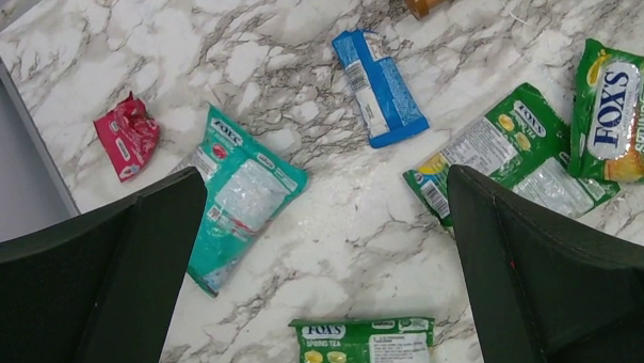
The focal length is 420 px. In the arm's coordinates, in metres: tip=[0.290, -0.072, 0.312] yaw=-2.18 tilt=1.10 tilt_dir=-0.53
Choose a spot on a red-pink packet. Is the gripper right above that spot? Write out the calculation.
Red-pink packet: at (126, 130)
Spot straight below the gripper: (383, 200)
Gap right in the image ≈ -0.288 m
Gap up in the image ≈ 0.081 m
Image right, in the arm's axes = (cos(yaw), sin(yaw)) = (cos(-2.18), sin(-2.18)) = (-0.572, -0.820)
Image up, in the arm's axes = (-sin(yaw), cos(yaw)) = (0.820, -0.572)
Move = gap right * image right + gap up * image up = -0.288 * (-0.572, -0.820) + 0.081 * (0.820, -0.572) = (0.231, 0.190) m
Target = tip + move = (0.290, -0.072) + (0.231, 0.190) = (0.521, 0.118) m
Distance to move = sqrt(0.231^2 + 0.190^2) = 0.299 m
Lined up (within 0.02 m)? 0.299 >= 0.02, so no
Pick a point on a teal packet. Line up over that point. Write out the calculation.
Teal packet: at (252, 184)
Spot straight below the gripper: (383, 200)
Gap right in the image ≈ -0.132 m
Gap up in the image ≈ 0.018 m
Image right, in the arm's axes = (cos(yaw), sin(yaw)) = (cos(-2.18), sin(-2.18)) = (-0.572, -0.820)
Image up, in the arm's axes = (-sin(yaw), cos(yaw)) = (0.820, -0.572)
Move = gap right * image right + gap up * image up = -0.132 * (-0.572, -0.820) + 0.018 * (0.820, -0.572) = (0.090, 0.098) m
Target = tip + move = (0.290, -0.072) + (0.090, 0.098) = (0.380, 0.026) m
Distance to move = sqrt(0.090^2 + 0.098^2) = 0.133 m
Lined up before the move (within 0.02 m)? 0.133 >= 0.02, so no
